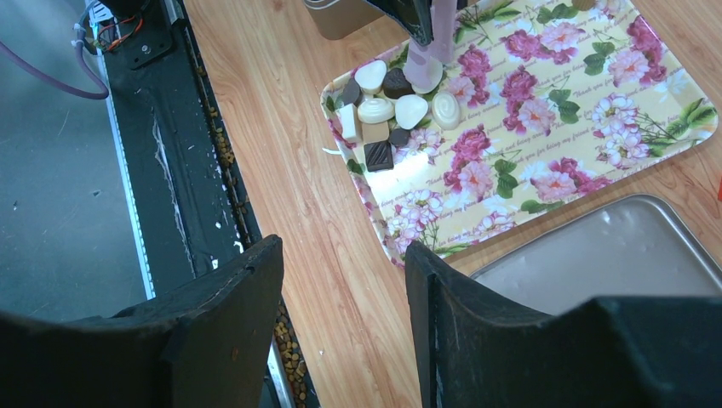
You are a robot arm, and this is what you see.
If every pixel's y were replaced by height minus y, which side would the floral tray at <585, 105> land on, right or left?
Right
Which half of a mirrored copy of this photo contains the part of the floral tray at <585, 105>, left or right?
Left
